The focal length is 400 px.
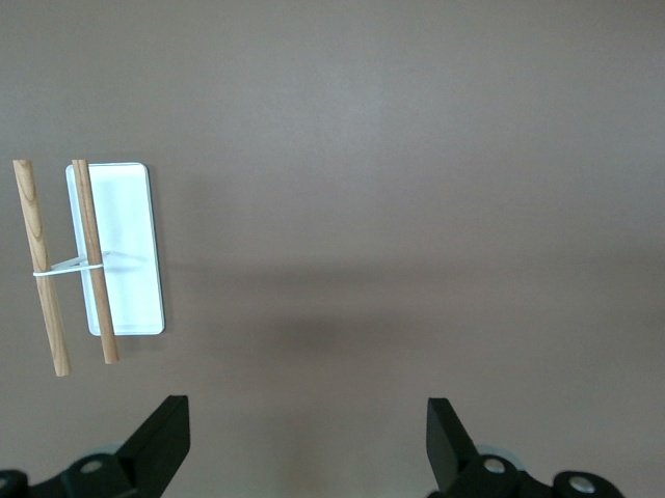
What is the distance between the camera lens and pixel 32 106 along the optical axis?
1.715 feet

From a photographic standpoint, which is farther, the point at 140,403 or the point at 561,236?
the point at 140,403

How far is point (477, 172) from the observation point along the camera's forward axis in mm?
535

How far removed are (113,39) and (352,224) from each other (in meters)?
0.386

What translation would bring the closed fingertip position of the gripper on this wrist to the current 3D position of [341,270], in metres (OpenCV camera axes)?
(0.018, -0.039, 0.396)

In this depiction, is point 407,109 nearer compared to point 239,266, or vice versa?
point 407,109

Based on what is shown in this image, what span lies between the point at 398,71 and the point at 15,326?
0.645m

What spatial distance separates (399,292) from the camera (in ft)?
1.856

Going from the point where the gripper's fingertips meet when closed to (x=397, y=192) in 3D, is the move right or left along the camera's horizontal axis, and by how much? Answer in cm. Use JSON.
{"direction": "right", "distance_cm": 9.3}

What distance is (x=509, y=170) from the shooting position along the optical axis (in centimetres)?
53.4

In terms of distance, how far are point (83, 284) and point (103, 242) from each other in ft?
0.232

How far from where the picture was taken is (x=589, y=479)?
95 millimetres

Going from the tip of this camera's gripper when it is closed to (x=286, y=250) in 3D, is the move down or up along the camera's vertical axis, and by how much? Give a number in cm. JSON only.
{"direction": "up", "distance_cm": 6.6}

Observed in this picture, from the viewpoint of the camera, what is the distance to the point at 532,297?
56.6cm

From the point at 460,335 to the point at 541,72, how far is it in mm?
367

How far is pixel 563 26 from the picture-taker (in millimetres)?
502

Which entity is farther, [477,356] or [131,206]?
[477,356]

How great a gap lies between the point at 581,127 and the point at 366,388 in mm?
464

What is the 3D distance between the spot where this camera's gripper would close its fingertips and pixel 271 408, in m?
0.475

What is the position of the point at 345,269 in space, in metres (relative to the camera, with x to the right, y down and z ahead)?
(0.014, 0.022, 0.560)

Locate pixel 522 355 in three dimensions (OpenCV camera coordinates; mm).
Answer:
(271, 148, 582)

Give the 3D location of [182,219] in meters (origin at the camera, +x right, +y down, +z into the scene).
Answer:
(-0.209, -0.047, 0.549)

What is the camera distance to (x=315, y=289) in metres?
0.566

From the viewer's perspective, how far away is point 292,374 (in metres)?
0.589

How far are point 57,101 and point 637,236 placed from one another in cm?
79.9
